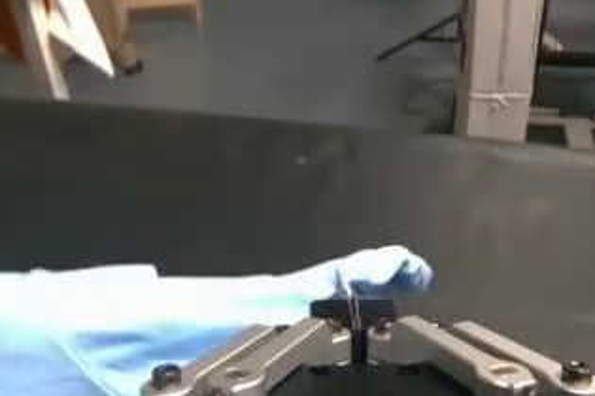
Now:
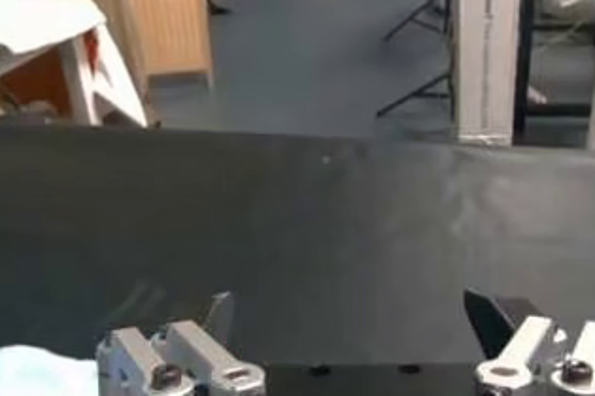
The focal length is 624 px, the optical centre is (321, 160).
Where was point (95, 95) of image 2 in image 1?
[50, 37]
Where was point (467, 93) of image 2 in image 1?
[483, 44]
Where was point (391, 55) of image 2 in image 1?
out of view
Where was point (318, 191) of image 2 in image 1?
[286, 214]
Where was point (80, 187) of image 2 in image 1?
out of view
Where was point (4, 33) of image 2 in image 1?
out of view
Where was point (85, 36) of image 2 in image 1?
out of view
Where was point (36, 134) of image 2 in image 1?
out of view
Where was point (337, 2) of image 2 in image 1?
out of view
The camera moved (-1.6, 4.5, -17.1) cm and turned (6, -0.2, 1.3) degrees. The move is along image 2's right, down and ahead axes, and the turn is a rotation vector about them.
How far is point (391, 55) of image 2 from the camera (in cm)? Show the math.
In image 1: out of view, so can't triangulate
Depth ≈ 315.2 cm
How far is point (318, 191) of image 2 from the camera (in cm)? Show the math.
In image 1: (286, 214)
Lens distortion: small
Without the rotation = (286, 214) rotated by (-6, 0.2, -1.3) degrees = (290, 281)
Parallax in y = 281 − 191 = 90 px
Pixels from centre = 281 − 160 = 121 px
Depth = (focal length × move down − pixels from centre × move ahead) ÷ parallax = (624 × 4.5 − 121 × (-17.1)) ÷ 90 = (2808 − (-2069.1)) ÷ 90 = 4877.1 ÷ 90 = 54.2 cm
